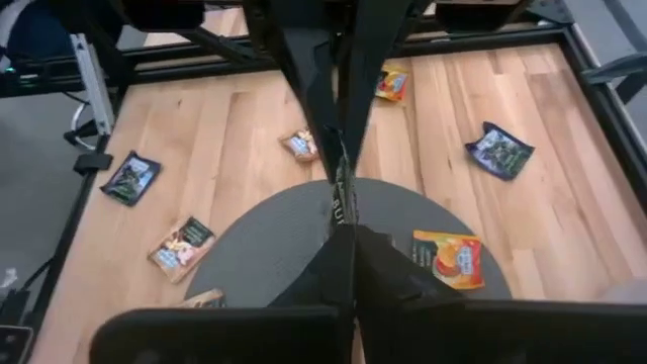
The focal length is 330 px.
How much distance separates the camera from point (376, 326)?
0.074 metres

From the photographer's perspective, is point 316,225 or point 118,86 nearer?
point 316,225

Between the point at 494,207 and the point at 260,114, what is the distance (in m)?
0.356

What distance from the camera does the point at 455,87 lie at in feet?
1.614

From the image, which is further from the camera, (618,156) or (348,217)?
(618,156)

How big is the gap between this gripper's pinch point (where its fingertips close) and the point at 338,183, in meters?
0.024

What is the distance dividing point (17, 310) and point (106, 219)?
5.36 inches

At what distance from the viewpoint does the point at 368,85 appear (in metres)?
0.125

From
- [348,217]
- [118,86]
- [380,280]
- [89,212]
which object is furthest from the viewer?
[118,86]

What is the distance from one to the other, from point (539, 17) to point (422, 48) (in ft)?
0.620

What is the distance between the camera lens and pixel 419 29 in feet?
1.763

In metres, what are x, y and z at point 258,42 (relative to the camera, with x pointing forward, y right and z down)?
(0.145, -0.028, -0.063)

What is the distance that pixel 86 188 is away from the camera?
19.17 inches

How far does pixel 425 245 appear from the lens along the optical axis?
382 millimetres

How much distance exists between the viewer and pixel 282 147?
479 mm

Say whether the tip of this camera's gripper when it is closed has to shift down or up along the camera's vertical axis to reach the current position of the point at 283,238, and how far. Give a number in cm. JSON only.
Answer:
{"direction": "down", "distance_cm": 4.9}

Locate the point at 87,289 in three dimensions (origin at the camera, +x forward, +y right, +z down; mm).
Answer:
(412, -296, 134)

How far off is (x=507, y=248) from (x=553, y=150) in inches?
6.17

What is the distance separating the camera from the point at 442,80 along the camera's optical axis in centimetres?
50.2

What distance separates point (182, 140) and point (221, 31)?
0.813 feet

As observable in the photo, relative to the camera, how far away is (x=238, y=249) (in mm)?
412

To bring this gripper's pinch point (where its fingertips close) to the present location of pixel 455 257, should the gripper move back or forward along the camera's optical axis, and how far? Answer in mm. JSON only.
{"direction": "forward", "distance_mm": 258}

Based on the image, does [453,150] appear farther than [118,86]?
No

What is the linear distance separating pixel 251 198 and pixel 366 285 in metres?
0.379

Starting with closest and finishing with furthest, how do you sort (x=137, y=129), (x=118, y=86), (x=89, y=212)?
(x=89, y=212)
(x=137, y=129)
(x=118, y=86)

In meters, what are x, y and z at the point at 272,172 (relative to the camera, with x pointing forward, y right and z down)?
(0.461, -0.067, -0.017)

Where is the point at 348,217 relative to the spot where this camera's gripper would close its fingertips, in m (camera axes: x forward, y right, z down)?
(0.008, -0.001, -0.007)
